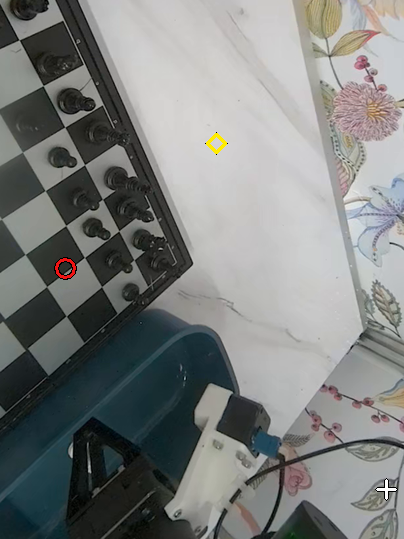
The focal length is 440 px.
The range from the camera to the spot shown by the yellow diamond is 45.6 cm.
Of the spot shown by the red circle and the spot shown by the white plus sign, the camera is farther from the spot shown by the white plus sign.
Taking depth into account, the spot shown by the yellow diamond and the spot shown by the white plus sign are 57.8 cm apart.
